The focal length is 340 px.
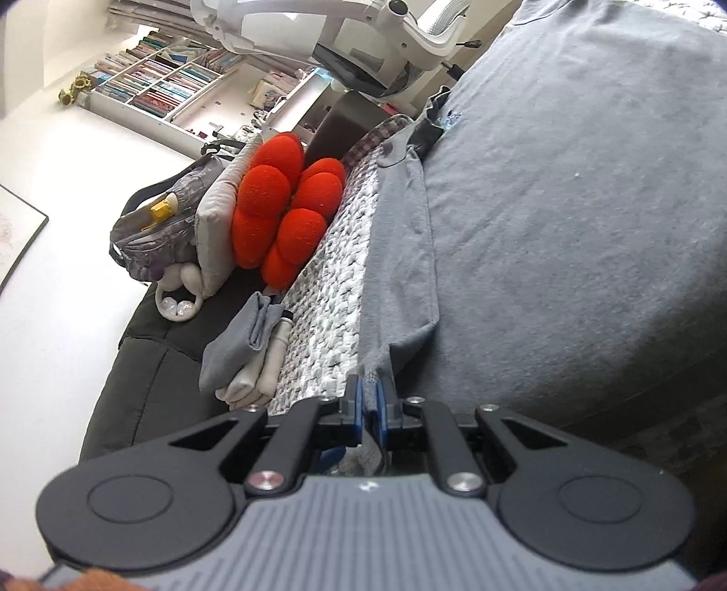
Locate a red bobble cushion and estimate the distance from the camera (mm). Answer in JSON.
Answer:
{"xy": [286, 213], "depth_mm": 806}

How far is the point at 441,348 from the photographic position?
0.703ft

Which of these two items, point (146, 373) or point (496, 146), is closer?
point (496, 146)

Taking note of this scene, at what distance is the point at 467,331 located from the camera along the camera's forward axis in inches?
7.90

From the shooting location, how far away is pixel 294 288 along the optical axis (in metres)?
0.710

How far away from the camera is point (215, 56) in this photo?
5.501ft

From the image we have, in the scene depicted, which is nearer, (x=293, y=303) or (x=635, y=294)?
(x=635, y=294)

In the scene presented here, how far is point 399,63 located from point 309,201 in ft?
1.598

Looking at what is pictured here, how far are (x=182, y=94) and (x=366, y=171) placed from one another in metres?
1.520

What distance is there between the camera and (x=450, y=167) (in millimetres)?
315

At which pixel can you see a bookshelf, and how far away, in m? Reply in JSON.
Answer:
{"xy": [159, 86], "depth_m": 1.373}

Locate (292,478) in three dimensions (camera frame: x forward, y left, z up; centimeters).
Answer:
(5.9, 1.4, -3.5)

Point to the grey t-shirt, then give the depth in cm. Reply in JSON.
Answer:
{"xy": [567, 218], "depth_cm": 15.8}

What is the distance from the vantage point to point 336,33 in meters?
0.739

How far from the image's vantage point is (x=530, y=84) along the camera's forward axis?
23.2 cm

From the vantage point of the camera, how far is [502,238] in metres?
0.203

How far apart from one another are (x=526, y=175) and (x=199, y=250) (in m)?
0.806

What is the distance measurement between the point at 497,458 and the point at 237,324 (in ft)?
1.978

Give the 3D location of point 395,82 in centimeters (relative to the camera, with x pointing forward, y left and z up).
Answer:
(86.3, -9.3, 66.2)

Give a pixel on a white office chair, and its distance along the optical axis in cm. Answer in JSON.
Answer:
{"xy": [355, 41], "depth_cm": 77.5}

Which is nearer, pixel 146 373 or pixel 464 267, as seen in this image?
pixel 464 267

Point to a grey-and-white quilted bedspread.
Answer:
[331, 291]
